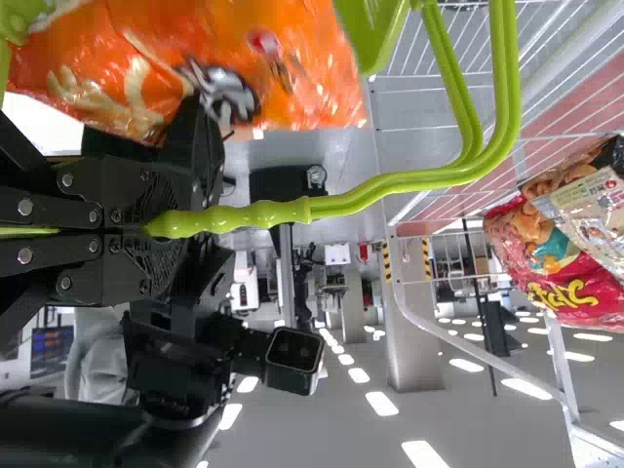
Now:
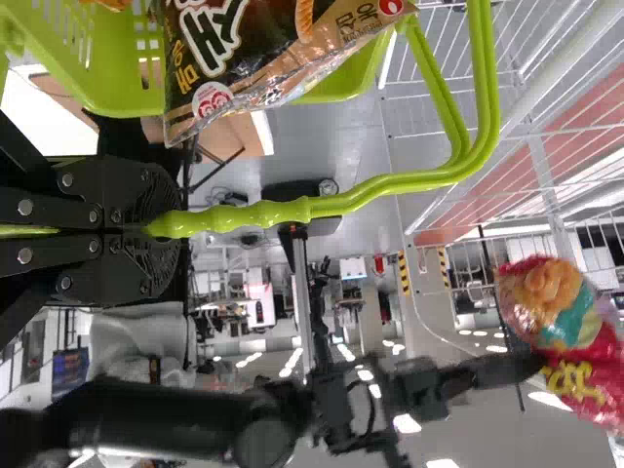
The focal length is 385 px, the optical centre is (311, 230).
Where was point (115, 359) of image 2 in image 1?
[97, 337]
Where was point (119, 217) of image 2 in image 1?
on the gripper
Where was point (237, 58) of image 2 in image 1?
moved
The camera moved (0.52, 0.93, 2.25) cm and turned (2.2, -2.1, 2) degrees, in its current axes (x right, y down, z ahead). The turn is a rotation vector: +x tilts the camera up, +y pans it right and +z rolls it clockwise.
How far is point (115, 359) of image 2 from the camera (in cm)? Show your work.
In image 1: (97, 337)
Lens distortion: small
With the camera's turn undone = (97, 337) rotated by (-2.2, 2.1, -2) degrees = (117, 358)
Disparity in x = 117 − 115 = 2 px, too small to triangulate
Depth ≈ 131.8 cm
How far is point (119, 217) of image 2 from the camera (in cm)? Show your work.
In image 1: it moves with the camera, so can't triangulate
Depth ≈ 17.1 cm
